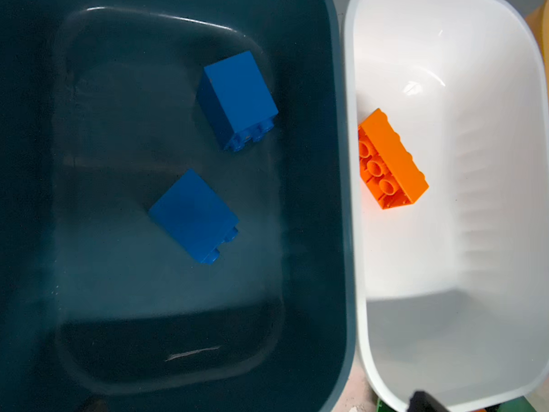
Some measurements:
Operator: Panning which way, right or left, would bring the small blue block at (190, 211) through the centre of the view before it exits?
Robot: Left.
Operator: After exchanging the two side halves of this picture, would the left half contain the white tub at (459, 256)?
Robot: Yes.
